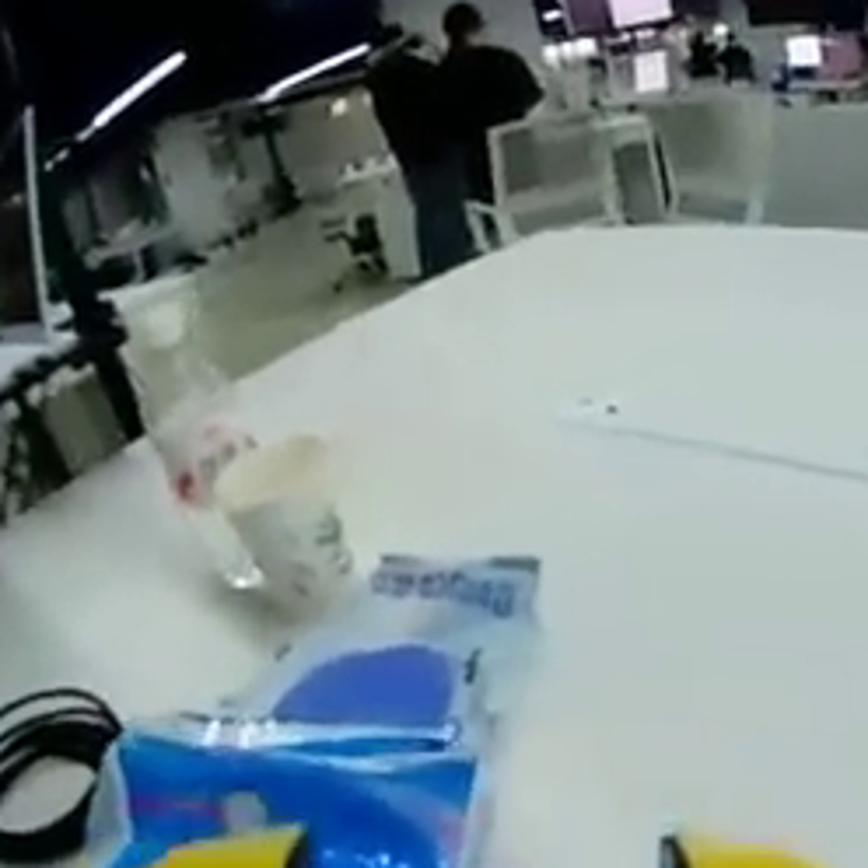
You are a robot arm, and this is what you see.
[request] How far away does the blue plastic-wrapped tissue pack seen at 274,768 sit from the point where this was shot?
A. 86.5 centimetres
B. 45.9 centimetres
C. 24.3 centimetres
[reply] C.
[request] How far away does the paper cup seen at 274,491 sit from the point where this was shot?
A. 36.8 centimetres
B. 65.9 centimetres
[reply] A.
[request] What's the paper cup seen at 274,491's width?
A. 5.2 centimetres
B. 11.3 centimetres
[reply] A.
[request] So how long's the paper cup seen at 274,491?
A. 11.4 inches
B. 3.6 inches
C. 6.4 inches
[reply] B.
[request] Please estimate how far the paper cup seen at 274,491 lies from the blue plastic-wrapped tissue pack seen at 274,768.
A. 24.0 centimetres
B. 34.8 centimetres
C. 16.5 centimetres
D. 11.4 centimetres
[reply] C.
